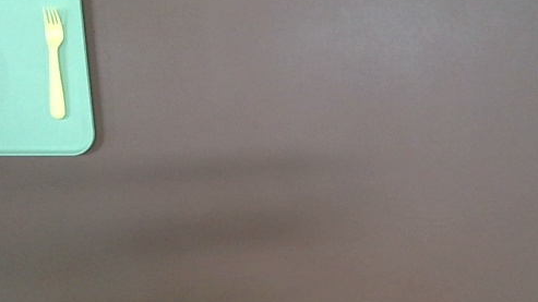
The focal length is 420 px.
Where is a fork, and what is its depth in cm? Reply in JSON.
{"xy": [52, 20], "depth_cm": 60.1}
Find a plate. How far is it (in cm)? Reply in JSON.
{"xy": [9, 122], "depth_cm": 63.3}
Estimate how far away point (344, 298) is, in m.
0.689
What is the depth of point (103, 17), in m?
0.603
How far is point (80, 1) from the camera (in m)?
0.595
